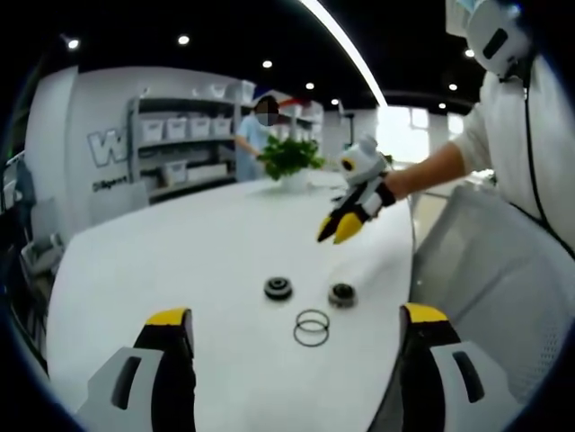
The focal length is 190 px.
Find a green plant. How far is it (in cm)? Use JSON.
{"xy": [288, 157], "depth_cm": 90.8}
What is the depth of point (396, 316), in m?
0.218
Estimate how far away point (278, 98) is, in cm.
367.7
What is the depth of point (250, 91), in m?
2.492
